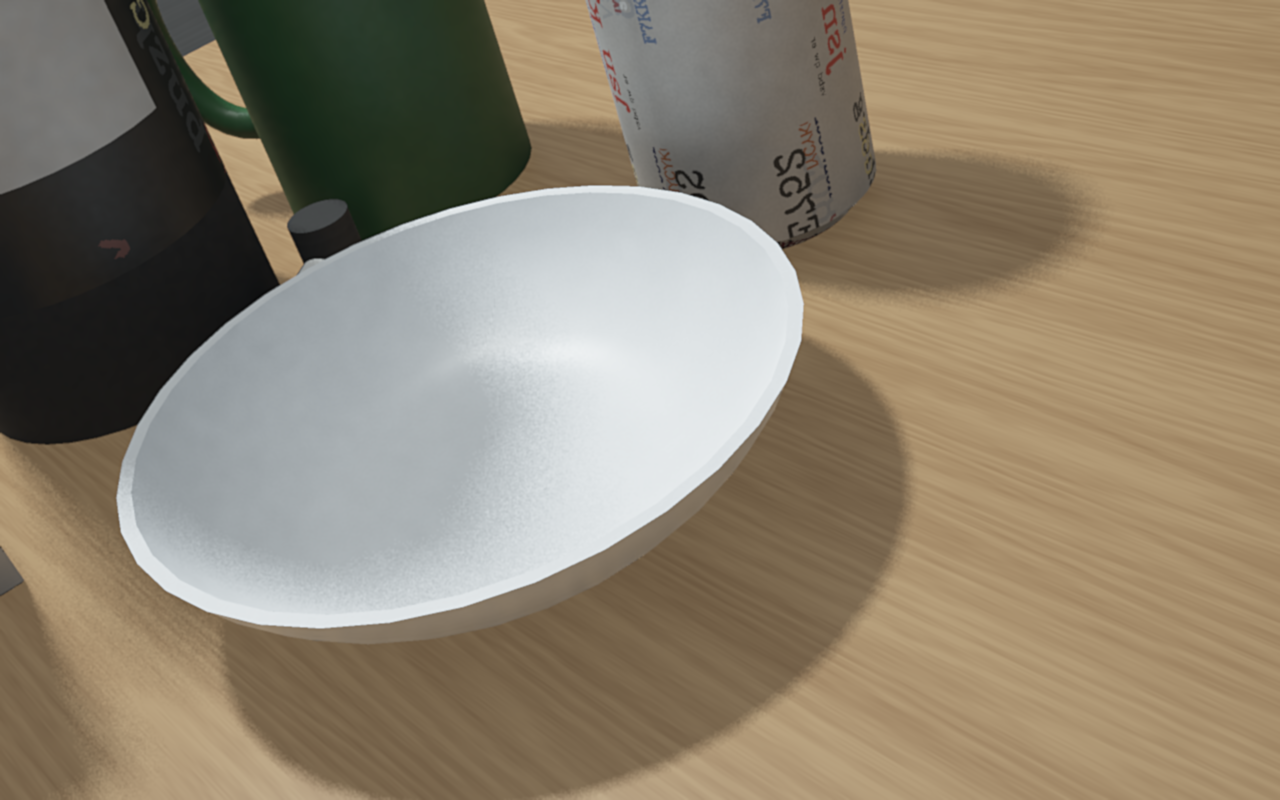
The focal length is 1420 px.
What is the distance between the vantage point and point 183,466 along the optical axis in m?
0.305

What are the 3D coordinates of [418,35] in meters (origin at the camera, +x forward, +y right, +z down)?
(0.392, -0.061, -0.101)

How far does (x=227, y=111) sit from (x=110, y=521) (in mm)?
165

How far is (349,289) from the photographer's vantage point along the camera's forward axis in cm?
34.6

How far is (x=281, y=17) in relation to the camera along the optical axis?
0.380 metres

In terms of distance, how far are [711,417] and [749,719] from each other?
0.075 m

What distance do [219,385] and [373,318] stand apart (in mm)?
42

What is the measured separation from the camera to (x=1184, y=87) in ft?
1.237

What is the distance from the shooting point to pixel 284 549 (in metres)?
0.299

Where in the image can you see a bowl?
[464,415]

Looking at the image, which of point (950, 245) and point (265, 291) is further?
point (265, 291)

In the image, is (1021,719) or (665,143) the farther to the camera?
(665,143)

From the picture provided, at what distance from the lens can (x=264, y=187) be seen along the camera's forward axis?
477 millimetres

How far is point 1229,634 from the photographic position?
9.13 inches

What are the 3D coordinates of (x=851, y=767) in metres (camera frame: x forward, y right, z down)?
(0.229, 0.034, 0.059)

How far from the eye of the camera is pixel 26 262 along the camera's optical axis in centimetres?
34.2

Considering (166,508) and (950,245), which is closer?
(166,508)

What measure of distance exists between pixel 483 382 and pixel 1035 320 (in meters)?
0.128
